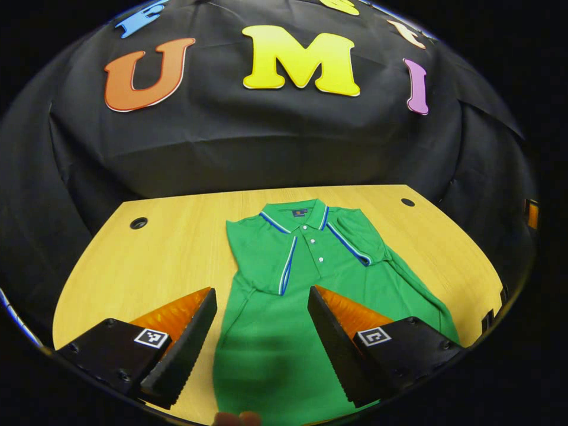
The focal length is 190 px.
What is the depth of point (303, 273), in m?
0.297
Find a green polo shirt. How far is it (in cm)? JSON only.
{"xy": [306, 244], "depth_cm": 35.7}
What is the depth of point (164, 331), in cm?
7.4
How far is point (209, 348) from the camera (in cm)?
18.3
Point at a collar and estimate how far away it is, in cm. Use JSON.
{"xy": [283, 222], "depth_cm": 41.4}
